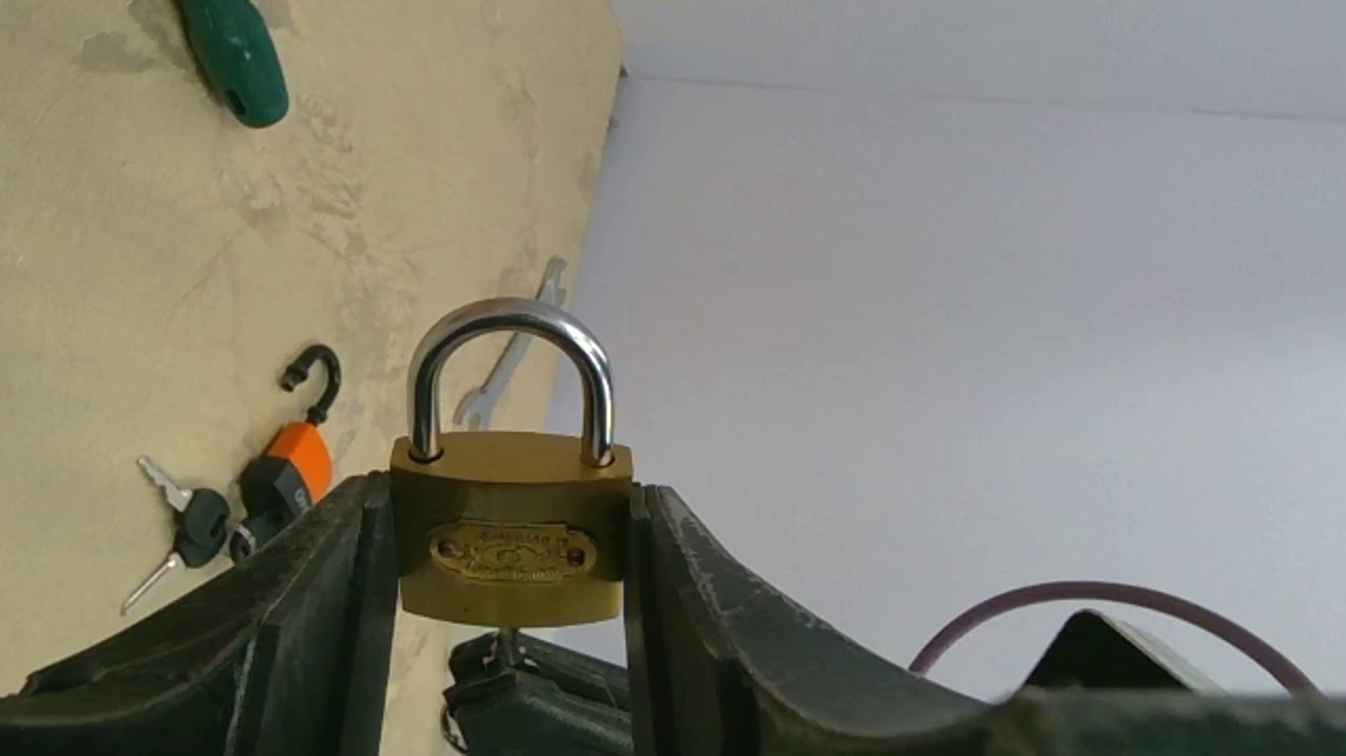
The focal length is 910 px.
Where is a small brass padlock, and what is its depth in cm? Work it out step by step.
Location: (506, 495)
Edge pixels: (392, 463), (630, 463)
Apparent size = 630 − 392 = 238 px
Real size ≈ 3.5 cm
Distance from the camera = focal length × real size / apparent size = 910 × 3.5 / 238 = 13.4 cm
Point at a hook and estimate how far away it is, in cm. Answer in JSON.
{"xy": [314, 352], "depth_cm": 44.1}
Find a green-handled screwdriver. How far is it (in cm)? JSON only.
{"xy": [228, 32], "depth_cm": 32.4}
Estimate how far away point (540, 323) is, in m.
0.125
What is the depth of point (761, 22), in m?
0.801
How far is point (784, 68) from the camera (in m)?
0.866
